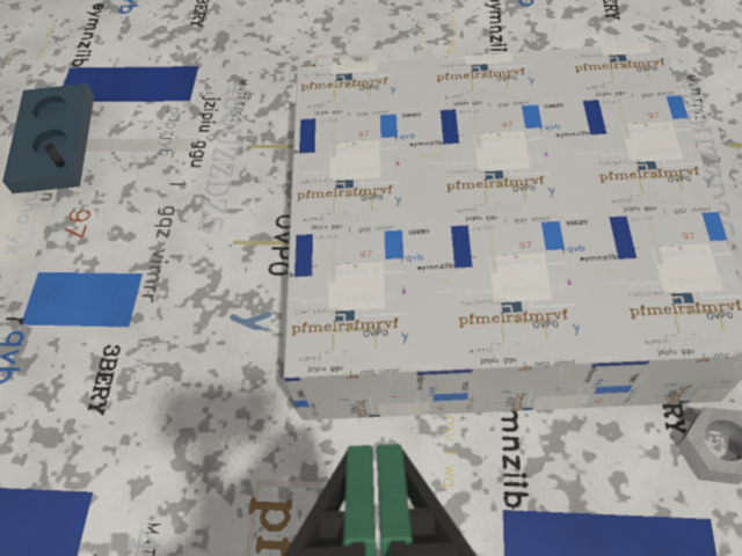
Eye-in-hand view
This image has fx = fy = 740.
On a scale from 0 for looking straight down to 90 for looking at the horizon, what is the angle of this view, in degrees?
31
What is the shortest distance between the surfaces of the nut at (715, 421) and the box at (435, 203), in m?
0.008
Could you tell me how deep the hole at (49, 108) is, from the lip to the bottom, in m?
0.006
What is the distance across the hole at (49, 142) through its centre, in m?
0.023
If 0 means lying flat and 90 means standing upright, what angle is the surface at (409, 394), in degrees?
90
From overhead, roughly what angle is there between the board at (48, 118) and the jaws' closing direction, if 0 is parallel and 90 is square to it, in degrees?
87
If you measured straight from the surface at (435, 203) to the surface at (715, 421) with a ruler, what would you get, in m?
0.177
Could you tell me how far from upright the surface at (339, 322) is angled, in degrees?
90
